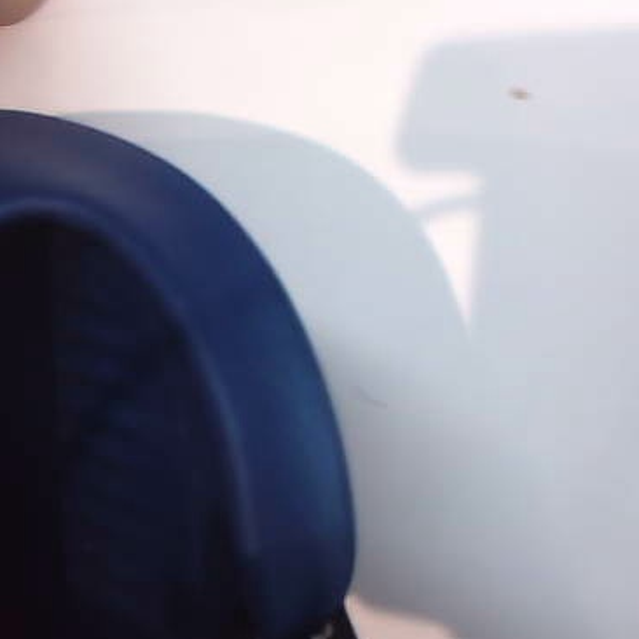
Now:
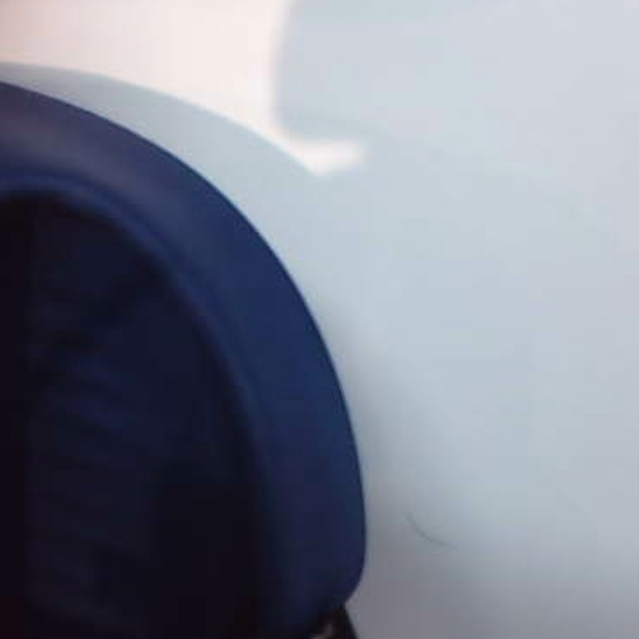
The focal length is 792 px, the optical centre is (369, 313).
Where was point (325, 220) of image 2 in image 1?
[261, 168]
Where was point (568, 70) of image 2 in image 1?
[422, 38]
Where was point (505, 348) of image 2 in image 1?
[394, 251]
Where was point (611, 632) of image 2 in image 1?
[485, 463]
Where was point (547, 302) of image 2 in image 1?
[421, 213]
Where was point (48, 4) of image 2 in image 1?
[57, 28]
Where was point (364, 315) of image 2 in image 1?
[292, 237]
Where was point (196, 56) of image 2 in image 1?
[163, 55]
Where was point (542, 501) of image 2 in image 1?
[428, 367]
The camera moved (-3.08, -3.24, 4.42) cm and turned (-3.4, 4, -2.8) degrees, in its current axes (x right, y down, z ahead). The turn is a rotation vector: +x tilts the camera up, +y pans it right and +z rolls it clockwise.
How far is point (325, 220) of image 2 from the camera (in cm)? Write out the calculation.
In image 1: (261, 168)
Lens distortion: small
Corrected for the turn = (261, 168) rotated by (3.4, -4, 2.8) degrees = (211, 110)
Disparity in x = 211 - 325 = -114 px
Pixels from centre = 211 - 369 = -158 px
Depth = (focal length * move right - pixels from centre * move ahead) / disparity = (792 * (-3.08) - (-158) * 4.42) / (-114) = (-2439.36 - (-698.36)) / (-114) = -1741 / (-114) = 15.3 cm
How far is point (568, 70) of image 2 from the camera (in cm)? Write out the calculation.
In image 1: (422, 38)
Lens distortion: small
Corrected for the turn = (422, 38) rotated by (3.4, -4, 2.8) degrees = (382, -13)
Disparity in x = 382 - 568 = -186 px
Pixels from centre = 382 - 369 = 13 px
Depth = (focal length * move right - pixels from centre * move ahead) / disparity = (792 * (-3.08) - 13 * 4.42) / (-186) = (-2439.36 - 57.46) / (-186) = -2496.82 / (-186) = 13.4 cm
